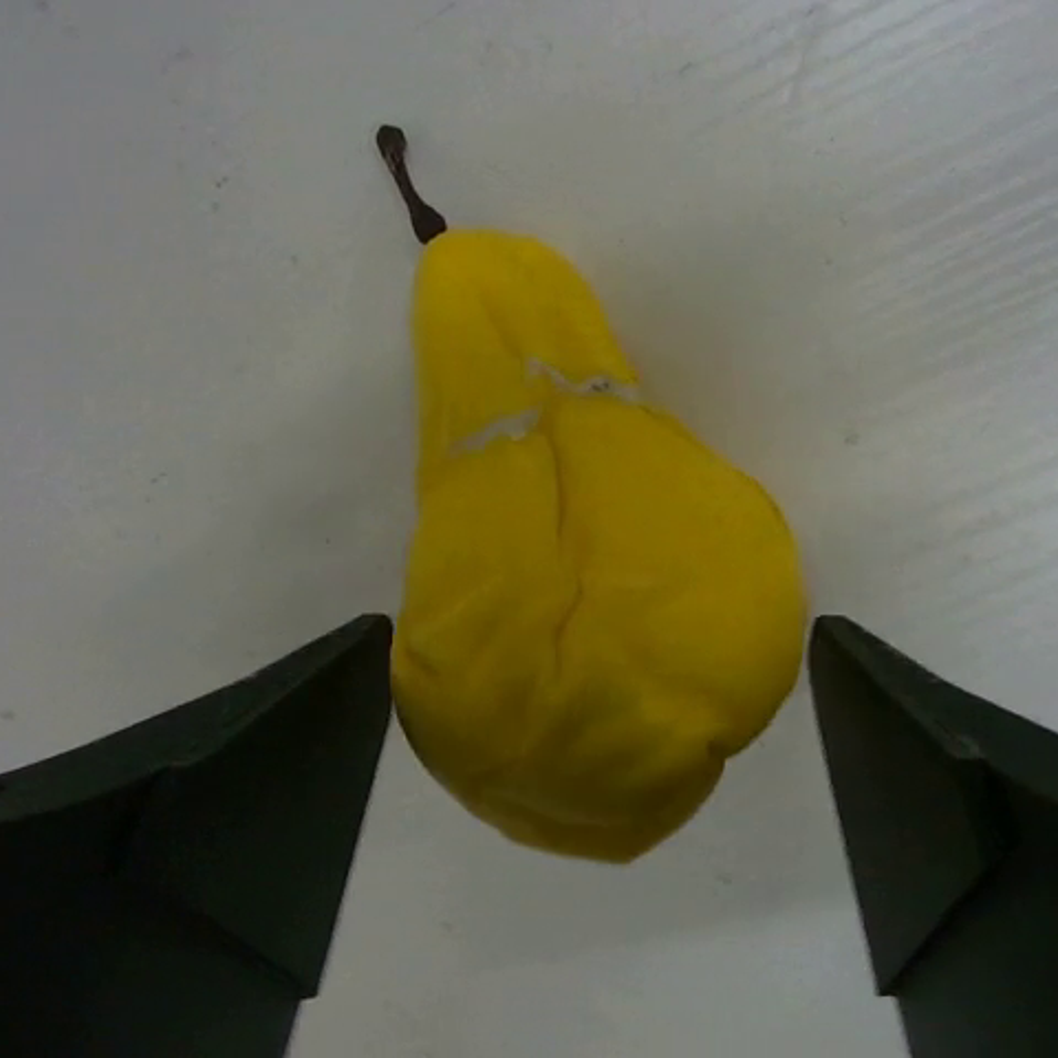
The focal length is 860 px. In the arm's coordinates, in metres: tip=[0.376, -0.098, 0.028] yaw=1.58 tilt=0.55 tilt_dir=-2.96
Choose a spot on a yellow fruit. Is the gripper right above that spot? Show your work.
Yellow fruit: pixel (602, 633)
Going straight down, the gripper lands at: (599, 636)
Offset right in the image ≈ 0.006 m
Offset up in the image ≈ 0.017 m
Image right, in the arm's axes = (cos(yaw), sin(yaw)) = (cos(1.58), sin(1.58)) = (-0.009, 1.000)
Image up, in the arm's axes = (-sin(yaw), cos(yaw)) = (-1.000, -0.009)
Move = offset right × image right + offset up × image up = 0.006 × (-0.009, 1.000) + 0.017 × (-1.000, -0.009) = (-0.017, 0.006) m
Goal = tip + move = (0.376, -0.098) + (-0.017, 0.006) = (0.359, -0.092) m
Distance to move = √((-0.017)² + 0.006²) = 0.018 m
Lined up (within 0.02 m)? 0.018 < 0.02, so yes
